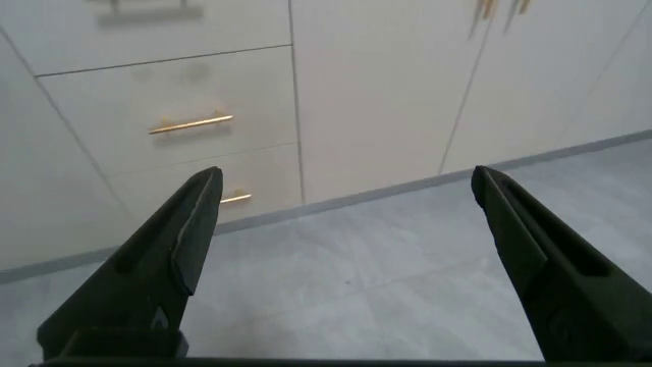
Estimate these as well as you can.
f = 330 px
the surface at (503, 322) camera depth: 0.86 m
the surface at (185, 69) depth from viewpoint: 0.58 m
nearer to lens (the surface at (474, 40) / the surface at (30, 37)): the surface at (30, 37)
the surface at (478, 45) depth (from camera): 0.74 m
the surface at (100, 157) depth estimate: 0.65 m
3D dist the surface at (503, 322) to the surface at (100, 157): 1.02 m
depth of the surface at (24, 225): 0.73 m
